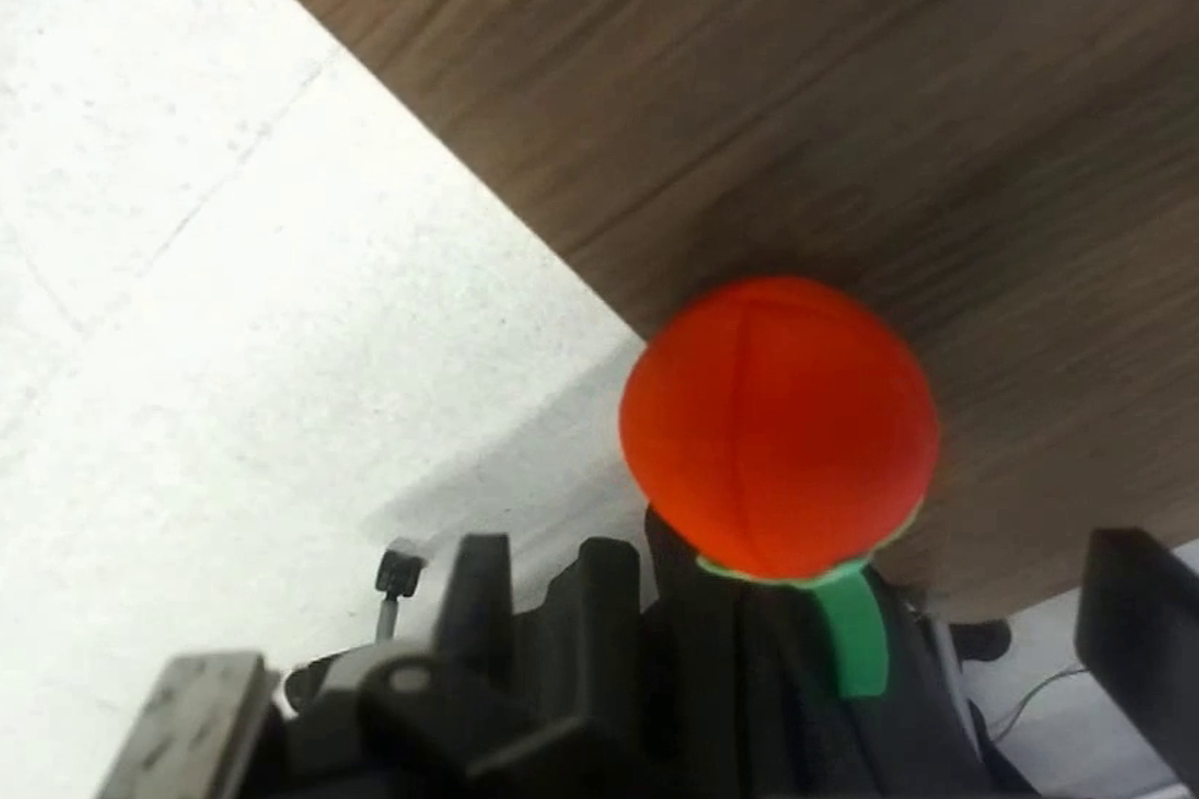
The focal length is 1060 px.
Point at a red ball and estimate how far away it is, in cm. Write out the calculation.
Pixel: (780, 424)
Edge pixels: (673, 319), (892, 538)
Size in pixels = sqrt((892 - 673)^2 + (538 - 319)^2) = 310 px
Actual size: about 5.2 cm
Distance = focal length * actual size / size in pixels = 1060 * 5.2 / 310 = 17.8 cm
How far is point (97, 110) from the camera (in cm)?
93.1
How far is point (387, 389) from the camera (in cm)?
116.5
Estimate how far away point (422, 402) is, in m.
1.18
